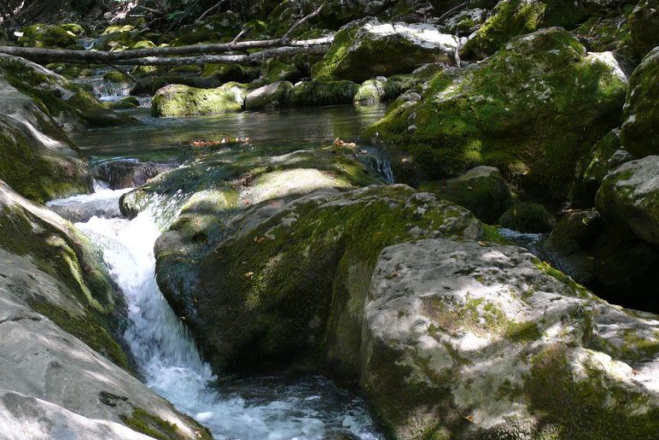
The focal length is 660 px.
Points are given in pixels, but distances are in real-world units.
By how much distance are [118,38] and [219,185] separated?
2125 centimetres

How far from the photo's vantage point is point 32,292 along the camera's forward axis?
170 inches

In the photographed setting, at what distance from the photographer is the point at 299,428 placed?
4.83m

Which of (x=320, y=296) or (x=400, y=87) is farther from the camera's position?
(x=400, y=87)

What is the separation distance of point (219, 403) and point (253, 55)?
15.0 meters

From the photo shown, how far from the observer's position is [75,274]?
5611 millimetres

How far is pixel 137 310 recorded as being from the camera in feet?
21.0

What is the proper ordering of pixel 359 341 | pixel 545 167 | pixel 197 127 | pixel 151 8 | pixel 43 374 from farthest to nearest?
pixel 151 8 → pixel 197 127 → pixel 545 167 → pixel 359 341 → pixel 43 374

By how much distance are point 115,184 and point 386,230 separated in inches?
199

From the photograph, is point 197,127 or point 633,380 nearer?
point 633,380

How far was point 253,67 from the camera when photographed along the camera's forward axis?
20.4 metres

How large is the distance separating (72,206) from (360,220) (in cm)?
402

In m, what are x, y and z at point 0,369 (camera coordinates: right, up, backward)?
(-1.49, -0.67, -2.87)

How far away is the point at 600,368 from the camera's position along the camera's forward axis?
3.99 meters

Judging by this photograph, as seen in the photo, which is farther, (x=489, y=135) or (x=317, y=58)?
(x=317, y=58)

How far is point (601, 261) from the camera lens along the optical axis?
6840mm

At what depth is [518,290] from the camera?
14.9 ft

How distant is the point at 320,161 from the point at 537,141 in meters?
2.86

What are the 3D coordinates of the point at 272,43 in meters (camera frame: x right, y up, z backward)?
(-1.69, 5.19, -19.70)

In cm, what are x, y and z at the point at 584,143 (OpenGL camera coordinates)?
(316, 94, -845)

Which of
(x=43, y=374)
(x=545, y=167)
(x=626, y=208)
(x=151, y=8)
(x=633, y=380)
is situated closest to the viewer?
(x=43, y=374)

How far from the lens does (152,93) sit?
19.6 meters

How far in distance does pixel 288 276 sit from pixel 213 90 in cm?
1191
